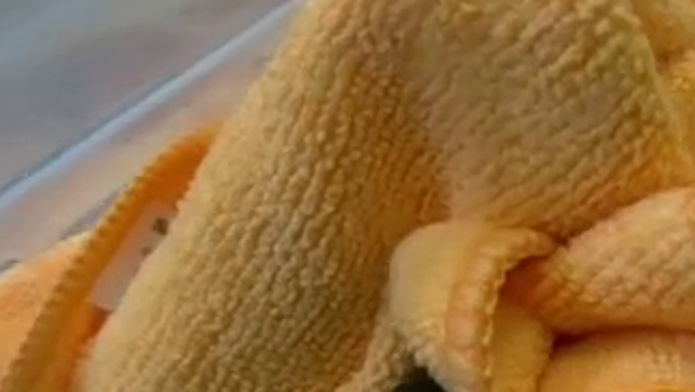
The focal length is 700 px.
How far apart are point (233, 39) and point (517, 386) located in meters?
0.16

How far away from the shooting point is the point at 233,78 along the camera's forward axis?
20.9 cm

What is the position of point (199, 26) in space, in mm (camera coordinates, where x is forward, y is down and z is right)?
(209, -47, -41)

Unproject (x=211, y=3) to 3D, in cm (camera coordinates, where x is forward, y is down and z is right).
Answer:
(20.9, -5.4, -3.7)

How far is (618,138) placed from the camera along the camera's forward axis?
86 millimetres

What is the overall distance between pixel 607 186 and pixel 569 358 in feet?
0.08

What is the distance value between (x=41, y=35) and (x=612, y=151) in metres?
0.17

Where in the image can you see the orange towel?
[493,373]

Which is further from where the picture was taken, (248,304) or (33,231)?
(33,231)

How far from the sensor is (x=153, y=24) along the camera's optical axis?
0.21m

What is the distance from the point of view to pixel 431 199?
98mm

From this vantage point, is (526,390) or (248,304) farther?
(248,304)

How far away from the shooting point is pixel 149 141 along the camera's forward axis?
207 millimetres

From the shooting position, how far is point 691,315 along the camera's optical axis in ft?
0.26

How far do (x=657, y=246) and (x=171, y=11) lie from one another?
16.3 centimetres

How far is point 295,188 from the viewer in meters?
0.10

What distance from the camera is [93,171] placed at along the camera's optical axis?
0.672 feet
